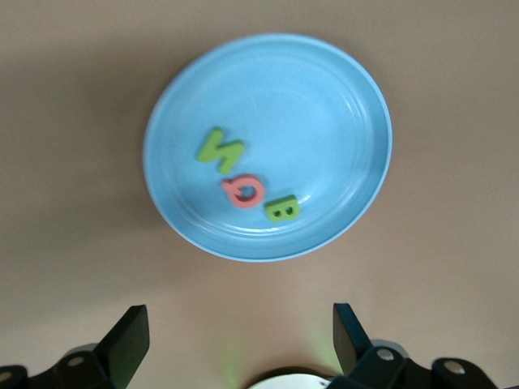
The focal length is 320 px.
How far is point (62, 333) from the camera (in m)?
0.351
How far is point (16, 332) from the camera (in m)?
0.339
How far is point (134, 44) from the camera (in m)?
0.213
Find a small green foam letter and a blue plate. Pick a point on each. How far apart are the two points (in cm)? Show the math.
Small green foam letter: at (213, 150), depth ≈ 25.1 cm
Blue plate: at (298, 113), depth ≈ 25.3 cm
Gap in the image plane ≈ 7.4 cm
Depth gap = 25.3 - 25.1 = 0.2 cm
Distance = √(gap in the image plane² + depth gap²) = √(7.4² + 0.2²) = 7.4 cm
